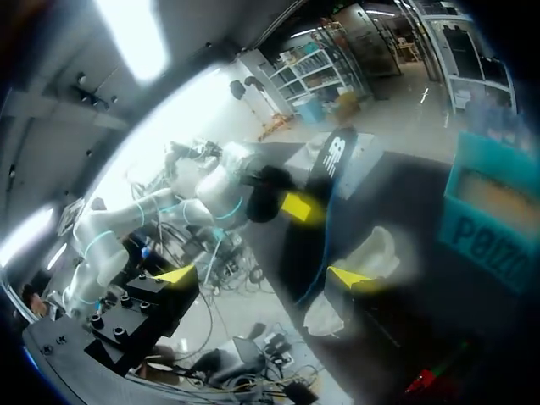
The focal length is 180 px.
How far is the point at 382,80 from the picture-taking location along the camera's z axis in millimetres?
3440

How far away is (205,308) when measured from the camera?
1.632 metres

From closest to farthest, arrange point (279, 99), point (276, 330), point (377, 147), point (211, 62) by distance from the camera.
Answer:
point (377, 147), point (276, 330), point (211, 62), point (279, 99)

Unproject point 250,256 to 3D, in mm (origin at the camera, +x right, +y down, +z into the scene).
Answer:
(-209, 579, 1862)

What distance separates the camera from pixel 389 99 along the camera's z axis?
249.2 centimetres

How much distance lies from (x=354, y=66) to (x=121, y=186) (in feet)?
19.627

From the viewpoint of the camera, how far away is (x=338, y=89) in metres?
2.877

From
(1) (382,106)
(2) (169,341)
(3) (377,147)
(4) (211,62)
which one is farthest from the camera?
(4) (211,62)

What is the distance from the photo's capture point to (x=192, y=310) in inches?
67.47

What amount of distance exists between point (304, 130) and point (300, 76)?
1.356 m

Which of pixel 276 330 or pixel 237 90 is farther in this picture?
pixel 237 90

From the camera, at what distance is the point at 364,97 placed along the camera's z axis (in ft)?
9.029

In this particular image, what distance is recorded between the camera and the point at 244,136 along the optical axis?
4.571 m

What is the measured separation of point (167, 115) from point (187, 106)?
56.6 cm

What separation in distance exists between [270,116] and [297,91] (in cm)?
111.2

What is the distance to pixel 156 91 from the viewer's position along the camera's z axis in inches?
125.24

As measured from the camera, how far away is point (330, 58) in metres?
2.377

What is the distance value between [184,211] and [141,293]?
559 millimetres

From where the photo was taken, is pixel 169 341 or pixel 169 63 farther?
pixel 169 63

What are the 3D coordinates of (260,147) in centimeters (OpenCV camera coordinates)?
(-9.3, -56.6, 176.5)

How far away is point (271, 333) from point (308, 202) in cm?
114.2

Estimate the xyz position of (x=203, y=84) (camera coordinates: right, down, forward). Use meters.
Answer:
(-1.685, -3.082, 3.679)

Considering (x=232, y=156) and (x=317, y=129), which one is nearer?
(x=232, y=156)
